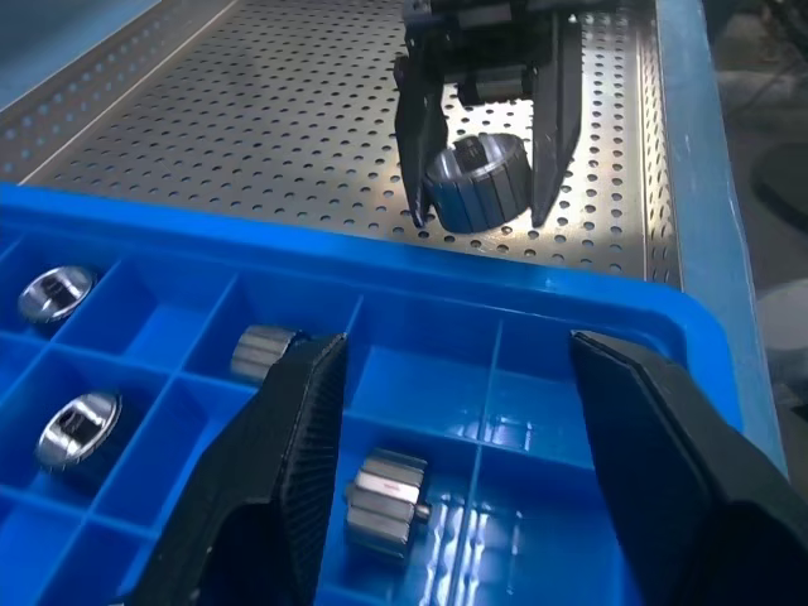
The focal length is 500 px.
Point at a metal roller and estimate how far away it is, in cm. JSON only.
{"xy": [477, 179], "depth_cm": 16.0}
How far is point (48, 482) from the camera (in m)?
0.188
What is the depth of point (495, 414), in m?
0.194
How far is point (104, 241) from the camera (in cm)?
22.0
